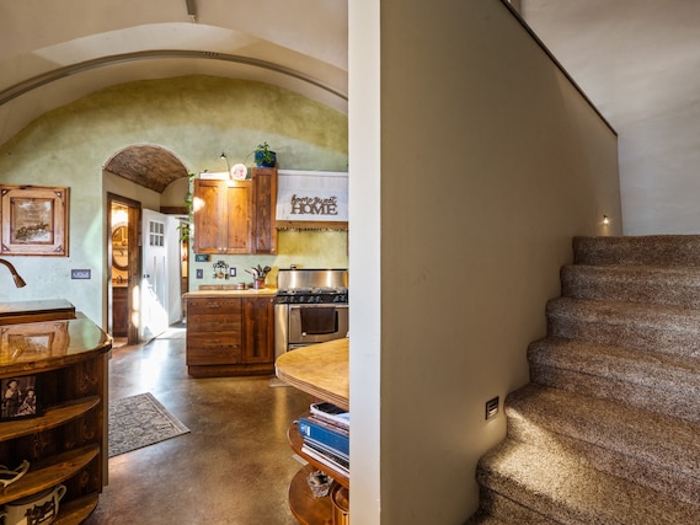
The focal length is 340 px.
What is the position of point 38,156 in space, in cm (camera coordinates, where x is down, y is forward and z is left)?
(-140, 461, 412)

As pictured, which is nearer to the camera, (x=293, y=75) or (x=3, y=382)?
(x=3, y=382)

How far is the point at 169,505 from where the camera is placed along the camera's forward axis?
1953mm

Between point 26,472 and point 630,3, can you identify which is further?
point 630,3

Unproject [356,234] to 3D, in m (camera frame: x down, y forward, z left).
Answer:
(-0.09, 1.06, -0.02)

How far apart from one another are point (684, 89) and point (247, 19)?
4.40 metres

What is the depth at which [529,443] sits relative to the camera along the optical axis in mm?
1517

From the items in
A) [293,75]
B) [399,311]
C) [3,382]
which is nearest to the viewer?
[399,311]

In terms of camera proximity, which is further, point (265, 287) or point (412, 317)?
point (265, 287)

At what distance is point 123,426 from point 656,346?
3795 millimetres

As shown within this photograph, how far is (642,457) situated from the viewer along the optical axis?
1238 millimetres

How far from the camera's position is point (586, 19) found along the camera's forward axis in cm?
364

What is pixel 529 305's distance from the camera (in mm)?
1838

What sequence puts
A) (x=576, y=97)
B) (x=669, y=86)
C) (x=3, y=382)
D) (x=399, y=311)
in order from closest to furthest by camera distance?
(x=399, y=311), (x=3, y=382), (x=576, y=97), (x=669, y=86)

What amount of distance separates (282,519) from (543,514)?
132cm

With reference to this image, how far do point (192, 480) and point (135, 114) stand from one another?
471 cm

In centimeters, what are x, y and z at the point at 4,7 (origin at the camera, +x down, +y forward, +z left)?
(-220, 301, 298)

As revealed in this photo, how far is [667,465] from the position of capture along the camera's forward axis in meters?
1.18

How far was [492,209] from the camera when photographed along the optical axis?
150cm

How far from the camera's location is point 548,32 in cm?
385

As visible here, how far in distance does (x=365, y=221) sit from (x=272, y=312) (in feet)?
10.8

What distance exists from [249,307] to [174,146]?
257 centimetres

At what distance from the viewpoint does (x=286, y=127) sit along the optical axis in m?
4.95
